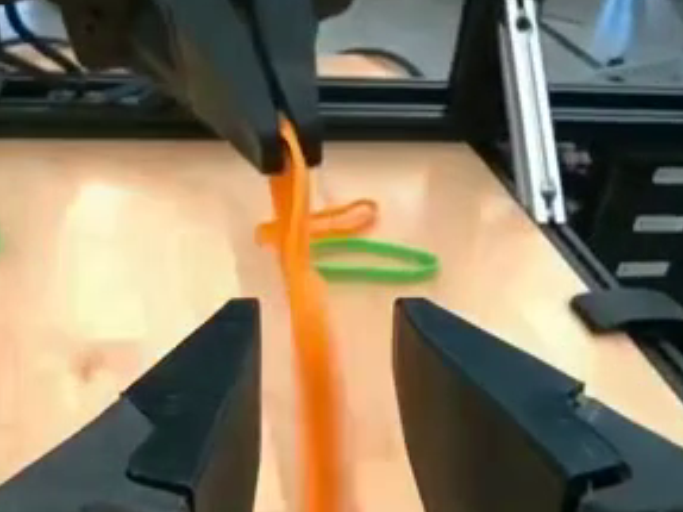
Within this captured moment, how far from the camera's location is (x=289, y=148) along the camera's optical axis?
0.134 m

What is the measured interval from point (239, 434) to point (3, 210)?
1.238ft

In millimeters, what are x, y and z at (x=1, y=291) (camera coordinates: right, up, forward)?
(-162, -17, 352)

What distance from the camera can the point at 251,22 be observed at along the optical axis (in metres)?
0.144

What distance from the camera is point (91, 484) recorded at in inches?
2.26

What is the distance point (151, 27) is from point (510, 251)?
0.311 m

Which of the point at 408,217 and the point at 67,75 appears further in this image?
the point at 67,75

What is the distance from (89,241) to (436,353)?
0.339 meters

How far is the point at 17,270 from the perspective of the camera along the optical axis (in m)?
0.366

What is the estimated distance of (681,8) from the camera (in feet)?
9.960

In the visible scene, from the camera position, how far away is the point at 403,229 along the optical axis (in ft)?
1.469

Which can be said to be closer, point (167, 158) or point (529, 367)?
point (529, 367)

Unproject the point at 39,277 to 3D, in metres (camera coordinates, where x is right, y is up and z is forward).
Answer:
(-0.148, -0.011, 0.365)

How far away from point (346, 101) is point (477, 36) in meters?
0.104

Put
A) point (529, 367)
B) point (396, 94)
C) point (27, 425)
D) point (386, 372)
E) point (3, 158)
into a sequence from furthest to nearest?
point (396, 94) → point (3, 158) → point (386, 372) → point (27, 425) → point (529, 367)

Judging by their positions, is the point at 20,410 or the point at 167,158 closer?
the point at 20,410

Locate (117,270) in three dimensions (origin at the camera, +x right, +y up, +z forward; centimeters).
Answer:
(-11.2, -0.7, 37.8)

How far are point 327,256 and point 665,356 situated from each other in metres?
0.169

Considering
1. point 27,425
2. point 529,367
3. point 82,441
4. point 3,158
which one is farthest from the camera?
point 3,158

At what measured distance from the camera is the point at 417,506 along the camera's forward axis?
287mm

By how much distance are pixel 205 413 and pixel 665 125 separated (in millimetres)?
582

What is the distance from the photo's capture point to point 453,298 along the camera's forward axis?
398 mm

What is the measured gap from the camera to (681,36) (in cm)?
335.2
